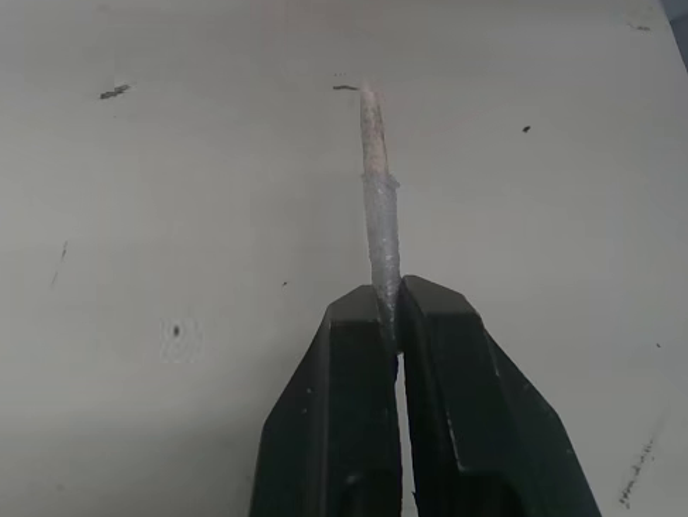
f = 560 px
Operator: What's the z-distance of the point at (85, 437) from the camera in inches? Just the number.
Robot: 4.2
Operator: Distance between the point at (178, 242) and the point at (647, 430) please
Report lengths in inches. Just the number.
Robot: 4.3
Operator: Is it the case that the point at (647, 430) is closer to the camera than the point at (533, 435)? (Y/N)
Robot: N
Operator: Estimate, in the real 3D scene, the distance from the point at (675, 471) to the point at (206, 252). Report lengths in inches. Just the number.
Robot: 4.3
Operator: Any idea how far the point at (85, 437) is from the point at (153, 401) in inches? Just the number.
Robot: 0.5
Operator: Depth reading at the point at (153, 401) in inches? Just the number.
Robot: 4.4
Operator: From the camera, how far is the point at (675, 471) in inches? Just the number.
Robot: 4.5
